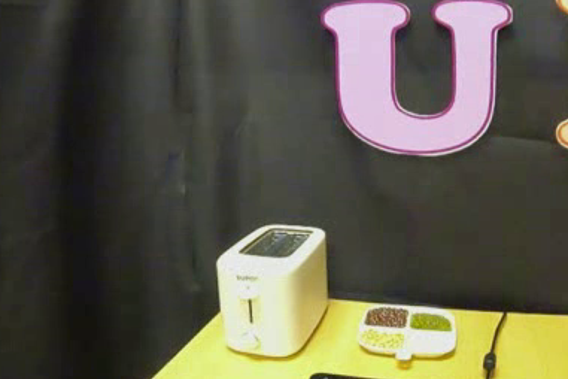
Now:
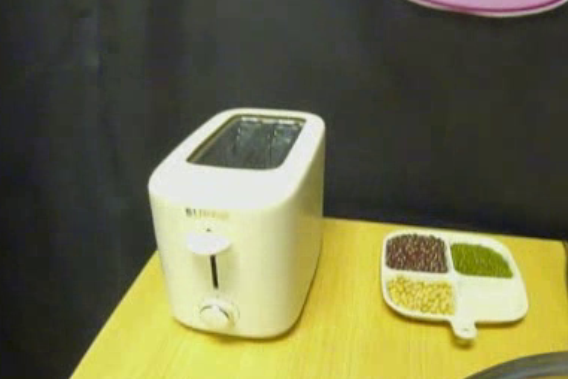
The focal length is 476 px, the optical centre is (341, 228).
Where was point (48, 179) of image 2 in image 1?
[147, 261]
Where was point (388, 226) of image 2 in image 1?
[372, 303]
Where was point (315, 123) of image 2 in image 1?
[318, 233]
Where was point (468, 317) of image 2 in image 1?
[409, 351]
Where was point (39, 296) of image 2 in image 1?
[131, 339]
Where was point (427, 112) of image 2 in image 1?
[395, 223]
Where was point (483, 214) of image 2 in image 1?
[442, 293]
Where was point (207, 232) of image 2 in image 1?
[247, 288]
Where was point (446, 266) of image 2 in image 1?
[405, 324]
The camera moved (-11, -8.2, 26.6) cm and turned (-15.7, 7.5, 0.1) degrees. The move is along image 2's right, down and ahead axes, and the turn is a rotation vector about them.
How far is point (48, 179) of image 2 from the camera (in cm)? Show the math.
Match in image 1: (147, 261)
Lens distortion: too large to triangulate
Depth by eye ≈ 49.2 cm
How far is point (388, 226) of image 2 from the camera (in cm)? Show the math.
Match in image 1: (372, 303)
Lens distortion: too large to triangulate
Depth by eye ≈ 58.7 cm
